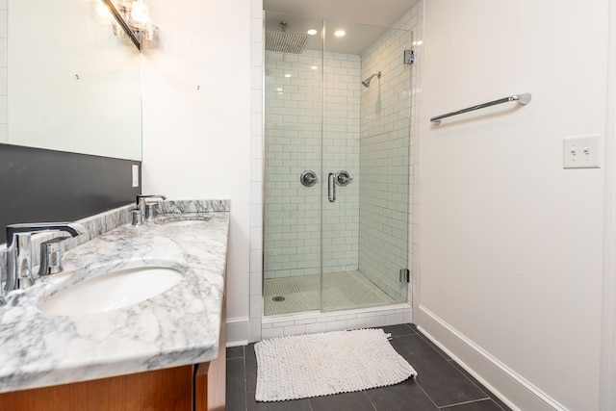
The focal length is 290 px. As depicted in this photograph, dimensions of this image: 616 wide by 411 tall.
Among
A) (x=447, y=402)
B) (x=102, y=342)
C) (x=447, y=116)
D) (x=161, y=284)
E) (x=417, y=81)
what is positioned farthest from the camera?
(x=417, y=81)

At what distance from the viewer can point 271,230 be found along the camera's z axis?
2.43 m

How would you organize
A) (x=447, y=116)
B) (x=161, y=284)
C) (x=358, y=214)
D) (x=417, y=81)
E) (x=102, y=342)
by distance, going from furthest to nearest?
(x=358, y=214)
(x=417, y=81)
(x=447, y=116)
(x=161, y=284)
(x=102, y=342)

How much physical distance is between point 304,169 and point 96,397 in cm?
221

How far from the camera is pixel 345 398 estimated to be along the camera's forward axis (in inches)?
56.7

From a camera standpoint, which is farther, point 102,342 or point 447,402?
point 447,402

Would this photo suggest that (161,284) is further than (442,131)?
No

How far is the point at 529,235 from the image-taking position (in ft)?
4.34

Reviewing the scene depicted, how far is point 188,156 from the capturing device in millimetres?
1870

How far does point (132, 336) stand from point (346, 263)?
2.54 meters

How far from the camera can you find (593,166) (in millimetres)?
1070

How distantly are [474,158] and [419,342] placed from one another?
48.9 inches

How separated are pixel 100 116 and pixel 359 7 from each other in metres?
1.98

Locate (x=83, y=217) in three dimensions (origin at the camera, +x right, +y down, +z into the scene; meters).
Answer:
(-0.93, 0.05, 1.20)

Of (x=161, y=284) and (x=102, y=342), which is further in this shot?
(x=161, y=284)

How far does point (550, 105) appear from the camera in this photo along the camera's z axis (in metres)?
1.22

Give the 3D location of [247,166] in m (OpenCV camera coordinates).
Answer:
(-0.40, -0.26, 1.93)

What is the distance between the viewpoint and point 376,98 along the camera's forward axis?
2.64 meters

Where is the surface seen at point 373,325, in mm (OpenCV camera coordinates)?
(487, 888, 2146)

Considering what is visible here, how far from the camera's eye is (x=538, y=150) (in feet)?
4.17

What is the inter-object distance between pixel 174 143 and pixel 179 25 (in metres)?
0.73

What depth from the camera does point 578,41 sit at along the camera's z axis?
112cm

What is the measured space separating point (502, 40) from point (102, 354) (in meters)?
1.92
